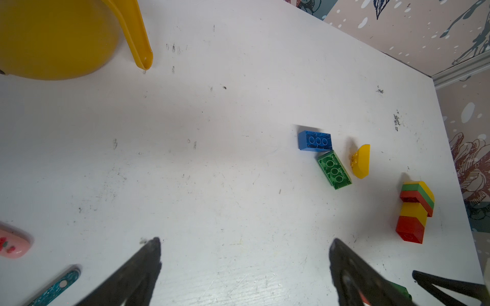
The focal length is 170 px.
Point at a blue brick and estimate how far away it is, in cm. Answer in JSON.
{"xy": [315, 141], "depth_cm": 32.3}
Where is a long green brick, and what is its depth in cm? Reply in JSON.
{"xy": [329, 162], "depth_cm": 33.1}
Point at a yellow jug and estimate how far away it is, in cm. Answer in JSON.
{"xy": [60, 36], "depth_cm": 15.9}
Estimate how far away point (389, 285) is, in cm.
6.4
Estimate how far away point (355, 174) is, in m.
0.367
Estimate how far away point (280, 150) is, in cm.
31.3
